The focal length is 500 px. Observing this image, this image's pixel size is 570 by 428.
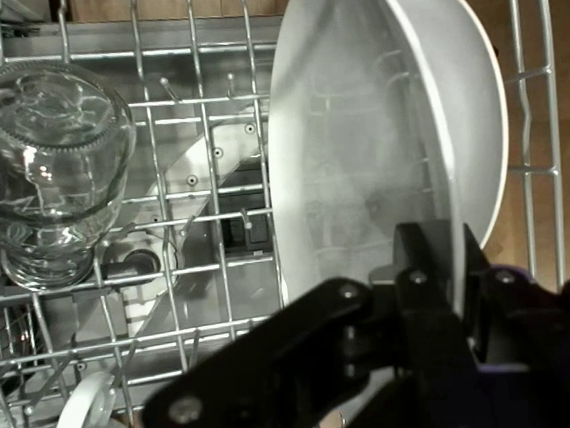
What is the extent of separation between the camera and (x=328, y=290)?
120 mm

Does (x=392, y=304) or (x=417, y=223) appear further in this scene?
(x=417, y=223)

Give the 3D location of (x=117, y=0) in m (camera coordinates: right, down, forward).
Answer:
(-0.297, -0.384, 0.936)

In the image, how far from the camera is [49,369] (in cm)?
39.9

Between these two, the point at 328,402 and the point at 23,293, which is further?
the point at 23,293

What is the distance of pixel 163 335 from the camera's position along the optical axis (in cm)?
38.8

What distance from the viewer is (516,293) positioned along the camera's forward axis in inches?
4.52

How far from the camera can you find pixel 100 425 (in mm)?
379

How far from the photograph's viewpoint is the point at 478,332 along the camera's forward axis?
5.08 inches

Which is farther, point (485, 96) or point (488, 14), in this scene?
point (488, 14)

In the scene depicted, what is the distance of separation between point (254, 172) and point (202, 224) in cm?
6.1

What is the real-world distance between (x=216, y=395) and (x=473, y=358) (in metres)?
0.046

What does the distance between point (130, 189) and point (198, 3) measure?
2.134 feet

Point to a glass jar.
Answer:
(48, 169)

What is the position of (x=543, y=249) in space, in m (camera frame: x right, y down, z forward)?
(0.581, 0.081, 1.058)

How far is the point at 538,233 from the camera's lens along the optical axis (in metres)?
1.053

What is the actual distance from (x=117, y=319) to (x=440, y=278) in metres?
0.344

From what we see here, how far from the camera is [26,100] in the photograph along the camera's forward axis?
25.8 cm
